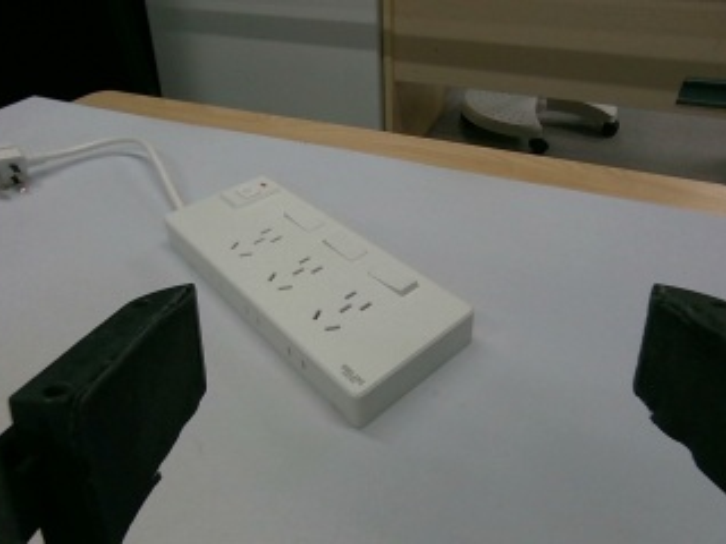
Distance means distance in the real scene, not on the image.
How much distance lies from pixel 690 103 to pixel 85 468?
1.533 meters

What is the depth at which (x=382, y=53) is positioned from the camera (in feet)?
4.814

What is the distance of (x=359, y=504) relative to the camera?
20.9 centimetres

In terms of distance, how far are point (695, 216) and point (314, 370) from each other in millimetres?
311

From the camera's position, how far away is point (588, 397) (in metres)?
0.244

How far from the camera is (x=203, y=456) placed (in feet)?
0.754

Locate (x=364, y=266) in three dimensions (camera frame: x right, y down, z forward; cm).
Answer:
(0.1, -0.3, 29.6)

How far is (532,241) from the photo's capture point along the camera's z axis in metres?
0.348

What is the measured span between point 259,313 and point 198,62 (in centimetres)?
173.1

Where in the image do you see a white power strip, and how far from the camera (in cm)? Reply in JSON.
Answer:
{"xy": [318, 293], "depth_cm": 27.9}

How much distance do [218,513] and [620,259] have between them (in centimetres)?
28.6

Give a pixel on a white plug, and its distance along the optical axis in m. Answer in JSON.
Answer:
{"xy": [1, 166], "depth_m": 0.428}

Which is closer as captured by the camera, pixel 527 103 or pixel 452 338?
pixel 452 338

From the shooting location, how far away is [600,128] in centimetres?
191.5

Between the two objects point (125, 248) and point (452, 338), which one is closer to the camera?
point (452, 338)

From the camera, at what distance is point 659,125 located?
6.526ft

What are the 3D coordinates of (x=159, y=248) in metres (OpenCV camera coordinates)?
(-0.148, -0.017, 0.363)

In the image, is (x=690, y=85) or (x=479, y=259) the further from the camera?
(x=690, y=85)

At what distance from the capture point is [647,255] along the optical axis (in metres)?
0.330
